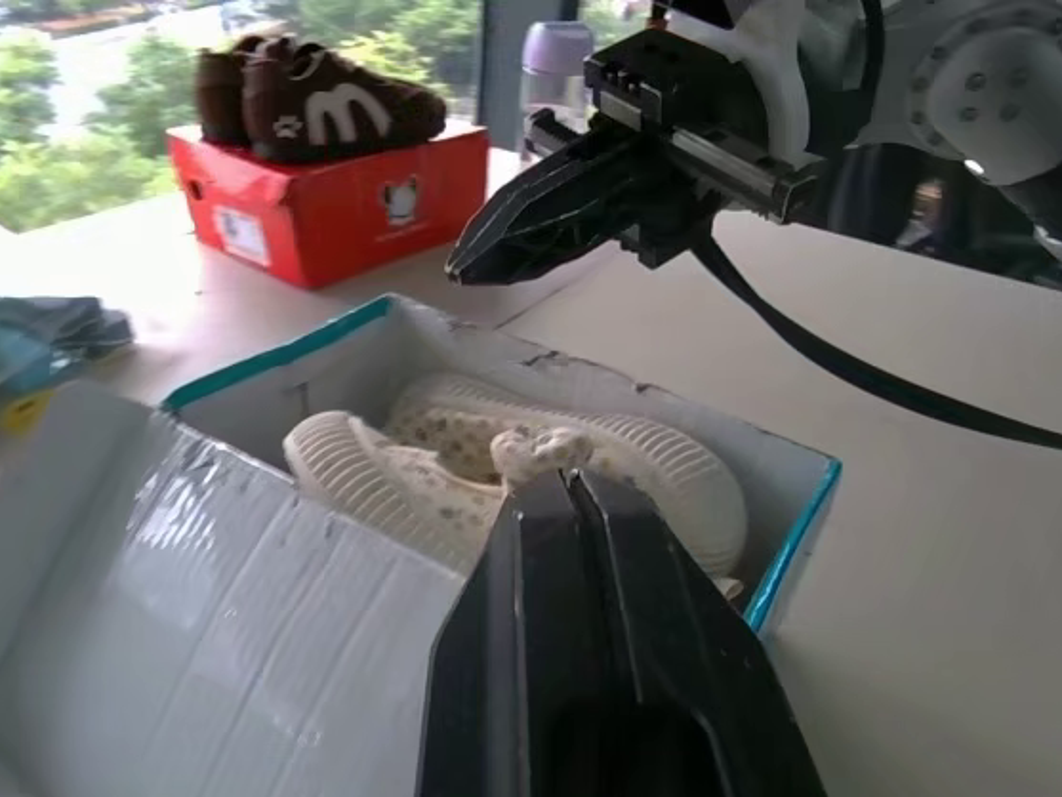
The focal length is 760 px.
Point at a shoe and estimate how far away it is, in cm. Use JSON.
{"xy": [313, 105], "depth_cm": 52.5}
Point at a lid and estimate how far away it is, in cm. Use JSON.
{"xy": [555, 46], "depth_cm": 66.7}
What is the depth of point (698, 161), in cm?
22.1
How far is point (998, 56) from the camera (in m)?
0.252
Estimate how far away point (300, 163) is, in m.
0.539
